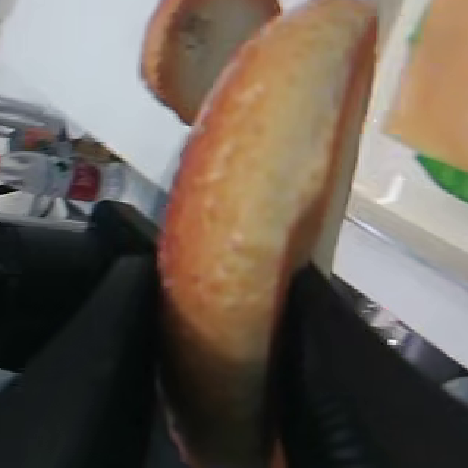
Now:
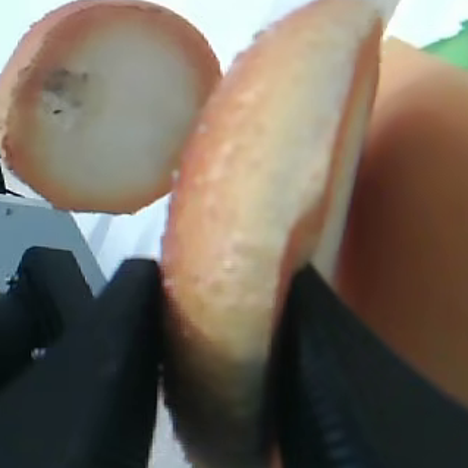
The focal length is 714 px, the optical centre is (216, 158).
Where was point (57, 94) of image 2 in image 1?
[190, 34]
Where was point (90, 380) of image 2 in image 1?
on the gripper
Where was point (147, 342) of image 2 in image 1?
on the gripper
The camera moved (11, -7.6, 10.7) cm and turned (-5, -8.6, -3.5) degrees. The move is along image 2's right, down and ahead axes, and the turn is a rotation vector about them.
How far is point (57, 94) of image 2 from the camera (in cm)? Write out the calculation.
Match in image 1: (190, 34)
Lens distortion: small
With the camera's turn undone = (190, 34) rotated by (5, 8.6, 3.5) degrees = (308, -31)
Disparity in x = 308 − 57 = 251 px
Pixels from centre = 308 − 216 = 92 px
Depth = (focal length × move right − pixels from centre × move ahead) / disparity = (714 × 11 − 92 × 10.7) / 251 = (7854 − 984.4) / 251 = 6869.6 / 251 = 27.4 cm
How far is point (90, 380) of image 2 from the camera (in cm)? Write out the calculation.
Match in image 1: it moves with the camera, so can't triangulate
Depth ≈ 8.0 cm
